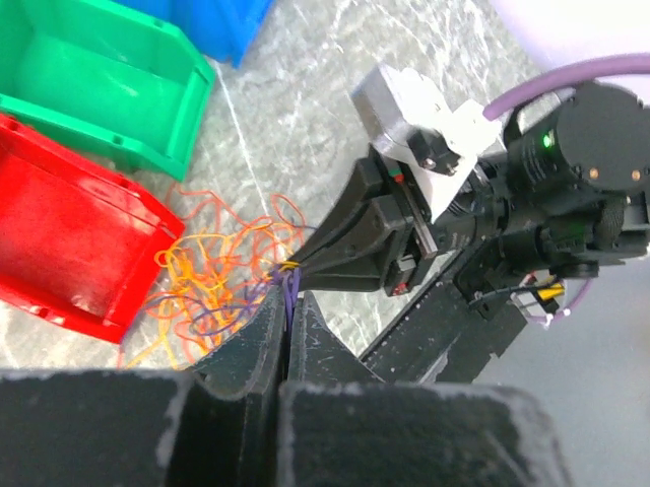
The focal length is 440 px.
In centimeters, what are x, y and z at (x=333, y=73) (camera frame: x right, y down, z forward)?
(1.0, -20.2, 52.2)

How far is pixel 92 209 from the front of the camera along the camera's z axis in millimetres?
401

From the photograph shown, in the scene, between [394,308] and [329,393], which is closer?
[329,393]

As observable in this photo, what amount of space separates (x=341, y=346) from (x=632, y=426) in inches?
27.30

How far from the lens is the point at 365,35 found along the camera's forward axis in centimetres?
54.8

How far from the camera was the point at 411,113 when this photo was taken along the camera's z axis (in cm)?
19.9

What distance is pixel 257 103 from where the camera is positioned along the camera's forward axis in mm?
480

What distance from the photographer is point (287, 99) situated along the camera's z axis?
495 mm

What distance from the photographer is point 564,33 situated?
635 millimetres

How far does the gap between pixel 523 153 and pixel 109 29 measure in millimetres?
364

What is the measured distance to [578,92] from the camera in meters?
0.221

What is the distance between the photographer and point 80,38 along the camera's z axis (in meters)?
0.404

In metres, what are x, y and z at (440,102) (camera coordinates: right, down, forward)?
(0.056, -0.068, 0.214)

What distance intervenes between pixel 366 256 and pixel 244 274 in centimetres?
18.3

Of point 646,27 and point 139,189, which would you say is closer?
point 139,189

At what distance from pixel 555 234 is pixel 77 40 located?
1.484 ft

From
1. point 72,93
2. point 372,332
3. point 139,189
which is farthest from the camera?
point 372,332

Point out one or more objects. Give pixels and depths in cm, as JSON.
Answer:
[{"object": "small green light", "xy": [549, 142], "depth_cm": 22.6}, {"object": "purple hose", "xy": [595, 69], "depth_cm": 21.0}]
